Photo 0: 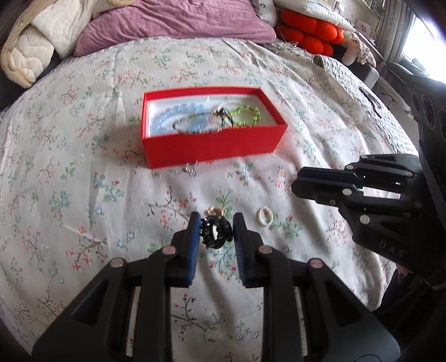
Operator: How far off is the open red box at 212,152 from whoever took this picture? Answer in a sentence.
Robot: The estimated depth of the open red box at 212,152 from the camera is 0.211 m.
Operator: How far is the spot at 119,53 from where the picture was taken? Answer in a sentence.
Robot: The spot at 119,53 is at a depth of 0.309 m.
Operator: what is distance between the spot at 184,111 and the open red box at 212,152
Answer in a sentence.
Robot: As the crow flies, the spot at 184,111 to the open red box at 212,152 is 0.068 m.
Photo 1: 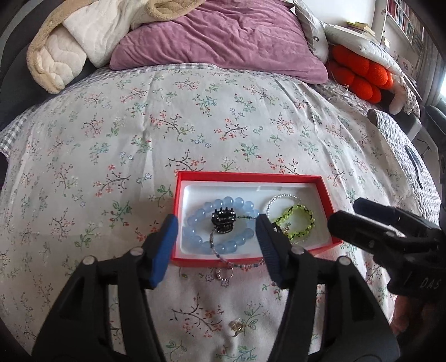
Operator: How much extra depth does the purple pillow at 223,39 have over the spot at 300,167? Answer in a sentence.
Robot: In this image, the purple pillow at 223,39 is behind the spot at 300,167 by roughly 0.157 m.
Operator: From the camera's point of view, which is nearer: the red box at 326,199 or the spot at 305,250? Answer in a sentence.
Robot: Of the two, the red box at 326,199 and the spot at 305,250, the one nearest the camera is the spot at 305,250.
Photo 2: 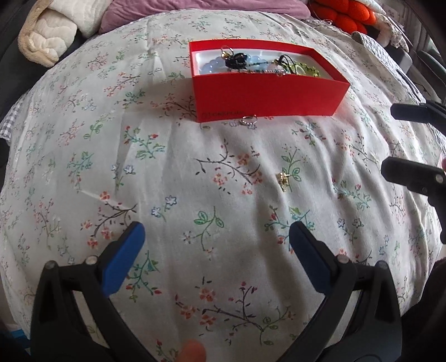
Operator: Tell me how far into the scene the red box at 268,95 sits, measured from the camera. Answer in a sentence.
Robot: The z-distance from the camera to the red box at 268,95 is 0.149 m.
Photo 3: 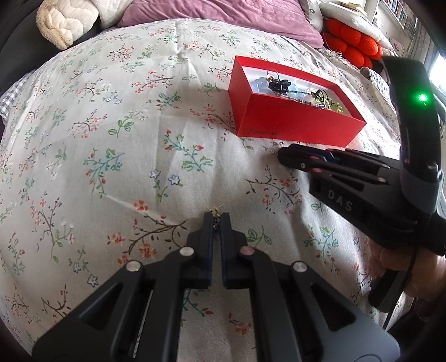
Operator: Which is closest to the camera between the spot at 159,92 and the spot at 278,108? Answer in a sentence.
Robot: Between the spot at 278,108 and the spot at 159,92, the nearer to the camera turns out to be the spot at 278,108.
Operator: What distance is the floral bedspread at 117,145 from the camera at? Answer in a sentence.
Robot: The floral bedspread at 117,145 has a depth from the camera of 0.144 m.
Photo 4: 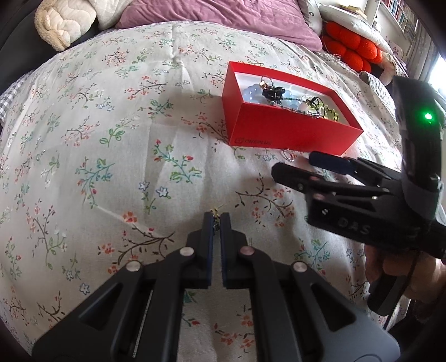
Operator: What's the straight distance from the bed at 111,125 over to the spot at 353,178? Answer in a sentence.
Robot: Going straight from the bed at 111,125 to the spot at 353,178 covers 0.308 m.
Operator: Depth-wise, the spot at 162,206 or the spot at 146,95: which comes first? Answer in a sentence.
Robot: Out of the spot at 162,206 and the spot at 146,95, closest to the camera is the spot at 162,206.
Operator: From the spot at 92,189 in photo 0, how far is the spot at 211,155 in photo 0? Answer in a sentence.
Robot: Measured in 3D, the distance from the spot at 92,189 in photo 0 to the spot at 211,155 in photo 0 is 0.159 m.
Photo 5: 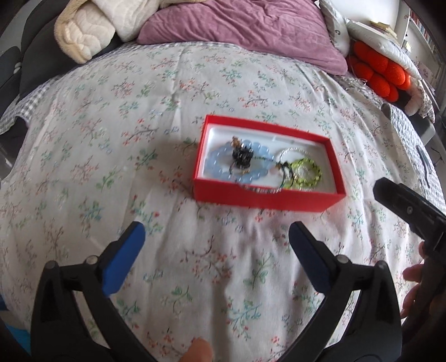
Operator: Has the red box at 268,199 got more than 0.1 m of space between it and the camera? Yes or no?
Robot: Yes
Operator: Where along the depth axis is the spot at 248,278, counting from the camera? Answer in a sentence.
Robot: The distance from the camera to the spot at 248,278 is 0.159 m.
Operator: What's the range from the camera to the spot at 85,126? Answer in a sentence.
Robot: The scene depth at the spot at 85,126 is 0.248 m.
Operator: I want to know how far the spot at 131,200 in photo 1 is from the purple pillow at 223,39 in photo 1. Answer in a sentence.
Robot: The purple pillow at 223,39 in photo 1 lies at a distance from the spot at 131,200 in photo 1 of about 0.539 m.
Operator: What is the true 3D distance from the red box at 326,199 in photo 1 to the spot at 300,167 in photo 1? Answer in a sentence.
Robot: distance from the red box at 326,199 in photo 1 to the spot at 300,167 in photo 1 is roughly 0.101 m
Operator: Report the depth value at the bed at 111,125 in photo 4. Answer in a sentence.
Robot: From the look of it, the bed at 111,125 in photo 4 is 0.160 m from the camera.
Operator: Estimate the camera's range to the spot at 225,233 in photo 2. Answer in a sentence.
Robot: From the lens, the spot at 225,233 in photo 2 is about 0.121 m away.
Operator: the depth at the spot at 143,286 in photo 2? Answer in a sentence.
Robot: The spot at 143,286 in photo 2 sits 0.099 m from the camera.
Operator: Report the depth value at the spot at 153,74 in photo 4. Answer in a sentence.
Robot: The spot at 153,74 in photo 4 lies at roughly 0.216 m from the camera.
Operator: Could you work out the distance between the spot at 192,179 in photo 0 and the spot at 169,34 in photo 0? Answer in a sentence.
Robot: Between the spot at 192,179 in photo 0 and the spot at 169,34 in photo 0, the distance is 0.568 m.
